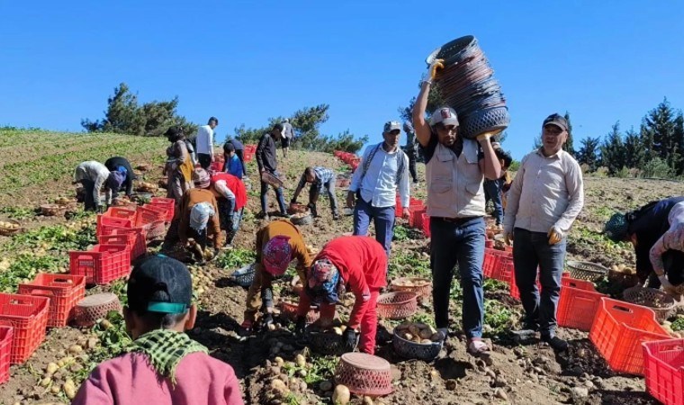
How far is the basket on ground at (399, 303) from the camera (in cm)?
556.2
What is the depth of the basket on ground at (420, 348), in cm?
449.2
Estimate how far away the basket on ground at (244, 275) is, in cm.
651.0
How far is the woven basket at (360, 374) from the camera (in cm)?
393.6
